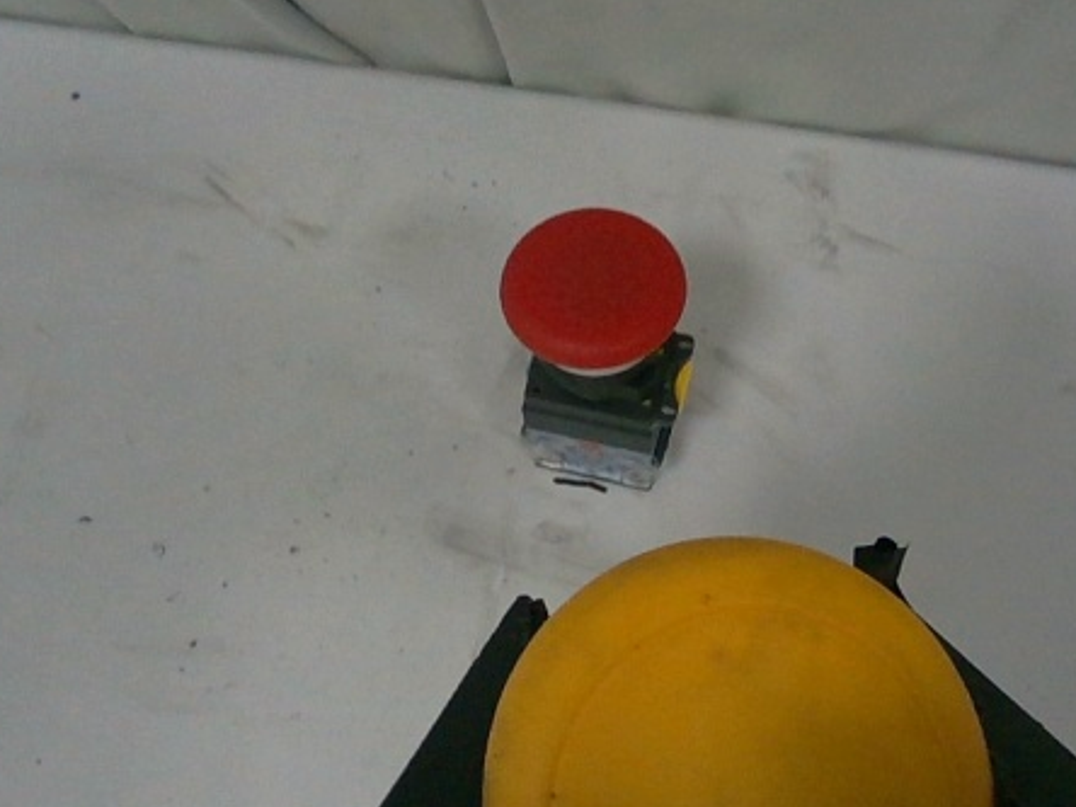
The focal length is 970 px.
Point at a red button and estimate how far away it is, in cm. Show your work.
Position in the image: (592, 289)
Opposite edges: (500, 289), (684, 289)
Size in the image = 684 - 500 = 184 px
True size ≈ 3.8 cm
Depth = focal length · true size / size in the image = 970 · 3.8 / 184 = 20.0 cm
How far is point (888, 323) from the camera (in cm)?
27.5
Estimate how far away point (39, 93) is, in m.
0.334
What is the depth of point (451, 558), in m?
0.250
